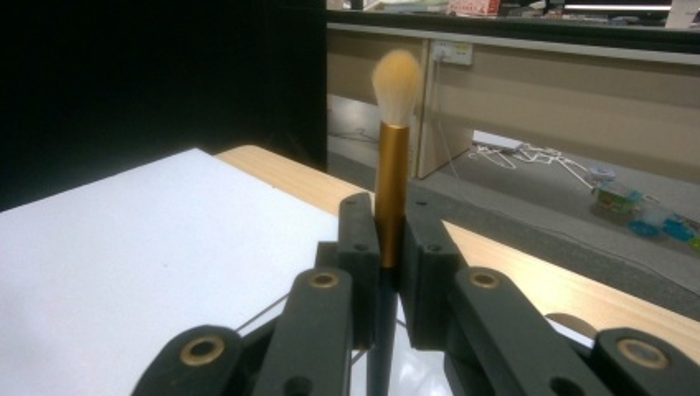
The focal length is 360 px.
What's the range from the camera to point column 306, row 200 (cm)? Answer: 46.3
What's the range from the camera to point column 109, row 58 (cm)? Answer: 95.8
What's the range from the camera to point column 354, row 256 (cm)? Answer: 6.8
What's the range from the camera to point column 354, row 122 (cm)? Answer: 251.7
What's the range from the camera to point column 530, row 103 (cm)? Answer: 137.1
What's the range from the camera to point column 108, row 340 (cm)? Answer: 26.6
